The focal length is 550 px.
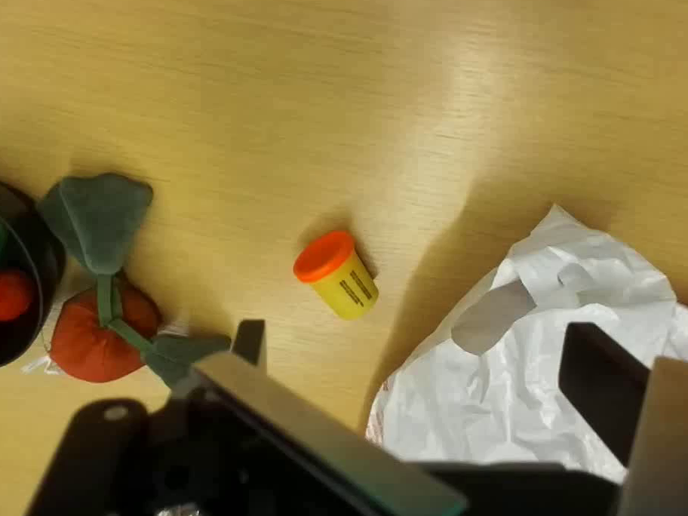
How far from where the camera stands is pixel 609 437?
5.56 inches

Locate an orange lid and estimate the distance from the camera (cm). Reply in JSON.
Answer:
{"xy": [324, 256], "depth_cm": 40.9}

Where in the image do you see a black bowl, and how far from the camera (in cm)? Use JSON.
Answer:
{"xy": [42, 278], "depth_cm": 41.3}

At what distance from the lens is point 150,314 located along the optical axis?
1.465 feet

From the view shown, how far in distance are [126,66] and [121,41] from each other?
17mm

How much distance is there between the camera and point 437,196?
0.416 meters

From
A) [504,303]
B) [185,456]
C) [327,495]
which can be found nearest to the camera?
[327,495]

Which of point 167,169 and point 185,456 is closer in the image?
point 185,456

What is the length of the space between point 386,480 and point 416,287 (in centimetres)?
37.0

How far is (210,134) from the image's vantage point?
407 millimetres

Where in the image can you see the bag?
(529, 381)

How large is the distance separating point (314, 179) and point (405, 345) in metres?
0.162

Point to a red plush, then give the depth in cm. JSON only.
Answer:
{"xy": [101, 332], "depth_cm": 41.5}

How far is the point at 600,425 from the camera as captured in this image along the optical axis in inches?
5.72

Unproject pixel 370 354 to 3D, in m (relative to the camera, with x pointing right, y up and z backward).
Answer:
(0.023, -0.083, -0.478)

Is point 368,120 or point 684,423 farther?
point 368,120

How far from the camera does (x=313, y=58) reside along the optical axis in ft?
1.247

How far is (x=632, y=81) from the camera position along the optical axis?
37.5 cm

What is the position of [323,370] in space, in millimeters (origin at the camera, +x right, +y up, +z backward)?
(-19, -100, -489)

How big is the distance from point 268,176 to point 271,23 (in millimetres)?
107

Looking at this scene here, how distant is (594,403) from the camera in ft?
0.487
